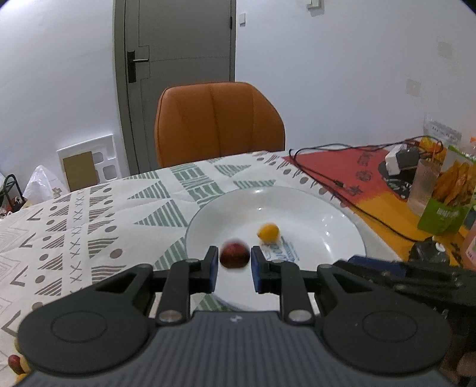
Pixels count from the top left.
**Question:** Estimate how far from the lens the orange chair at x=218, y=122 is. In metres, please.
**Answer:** Roughly 0.740 metres.

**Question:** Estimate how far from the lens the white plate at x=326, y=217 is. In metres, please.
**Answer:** Roughly 0.282 metres.

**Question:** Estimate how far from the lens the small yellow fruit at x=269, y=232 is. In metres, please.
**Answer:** Roughly 0.268 metres.

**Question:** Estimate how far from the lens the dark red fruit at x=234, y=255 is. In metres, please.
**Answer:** Roughly 0.144 metres.

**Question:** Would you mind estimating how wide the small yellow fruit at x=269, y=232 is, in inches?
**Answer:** Roughly 1.0 inches.

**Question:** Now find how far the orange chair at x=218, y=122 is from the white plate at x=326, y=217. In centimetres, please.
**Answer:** Roughly 57.2 centimetres.

